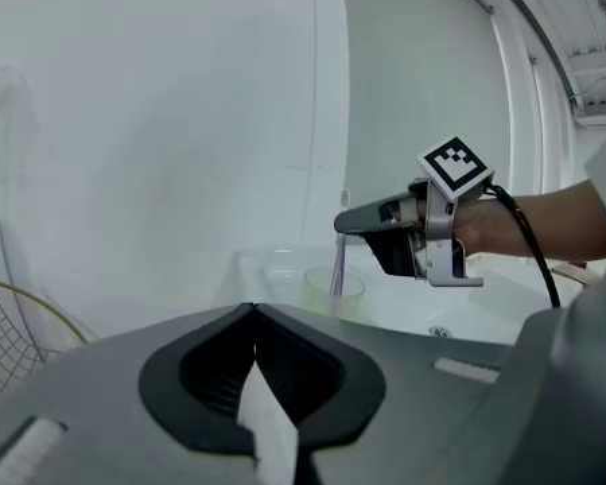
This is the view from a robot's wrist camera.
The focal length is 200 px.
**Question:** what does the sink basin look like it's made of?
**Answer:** it looks like glossy white ceramic or something similar.

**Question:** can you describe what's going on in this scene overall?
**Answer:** a person's arm is reaching in from the right with a hand-held gripper that has a black and white marker on it, over a white sink. the gripper is holding a thin purplish item at a see-through greenish cup. a big dark grey gripper part fills the bottom of the view, and the walls are pale and plain.

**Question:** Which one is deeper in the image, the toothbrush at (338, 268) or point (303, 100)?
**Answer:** Point (303, 100)

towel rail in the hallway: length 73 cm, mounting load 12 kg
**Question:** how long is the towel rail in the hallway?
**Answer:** the towel rail in the hallway is 73 cm long.

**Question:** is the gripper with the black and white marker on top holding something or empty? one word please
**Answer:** holding

